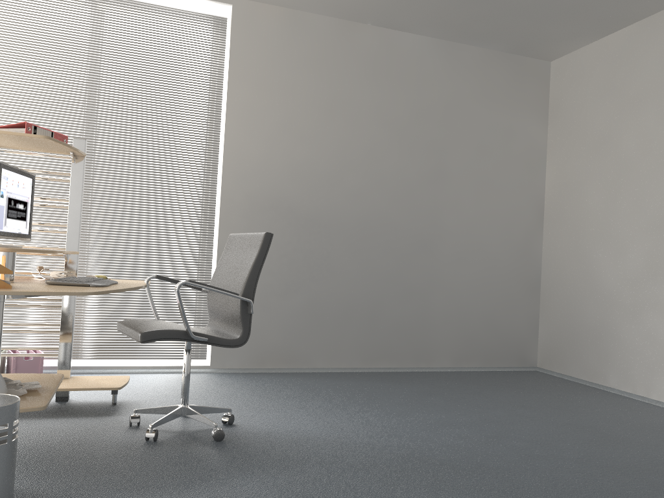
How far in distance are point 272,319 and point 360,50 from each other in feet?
7.89

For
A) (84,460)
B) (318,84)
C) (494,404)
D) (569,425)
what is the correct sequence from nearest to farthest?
(84,460), (569,425), (494,404), (318,84)

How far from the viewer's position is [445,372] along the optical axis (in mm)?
5099

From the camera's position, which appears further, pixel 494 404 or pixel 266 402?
pixel 494 404

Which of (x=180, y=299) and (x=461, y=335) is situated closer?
(x=180, y=299)

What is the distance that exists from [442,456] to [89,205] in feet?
10.2

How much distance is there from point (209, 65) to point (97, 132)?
3.35 feet

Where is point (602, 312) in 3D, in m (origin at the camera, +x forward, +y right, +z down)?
(4.80, 2.25, 0.53)

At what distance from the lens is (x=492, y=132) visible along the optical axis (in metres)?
5.38

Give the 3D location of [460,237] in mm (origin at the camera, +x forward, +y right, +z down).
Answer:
(5260, 1177, -110)

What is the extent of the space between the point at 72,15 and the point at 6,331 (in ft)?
7.90

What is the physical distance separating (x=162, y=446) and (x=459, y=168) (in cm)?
363

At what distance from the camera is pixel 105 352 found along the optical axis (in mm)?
4334

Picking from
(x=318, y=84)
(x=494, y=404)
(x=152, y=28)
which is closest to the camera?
(x=494, y=404)

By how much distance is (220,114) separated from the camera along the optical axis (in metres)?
4.63

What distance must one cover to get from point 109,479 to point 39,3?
3563mm

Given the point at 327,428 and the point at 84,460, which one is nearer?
the point at 84,460

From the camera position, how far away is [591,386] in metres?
4.82

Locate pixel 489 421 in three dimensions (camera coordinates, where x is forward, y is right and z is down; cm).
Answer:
(350, 96, 105)

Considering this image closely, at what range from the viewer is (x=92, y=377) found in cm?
346

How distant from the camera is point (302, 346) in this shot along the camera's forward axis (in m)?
4.76

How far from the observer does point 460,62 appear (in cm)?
527

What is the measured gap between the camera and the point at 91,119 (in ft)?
14.2
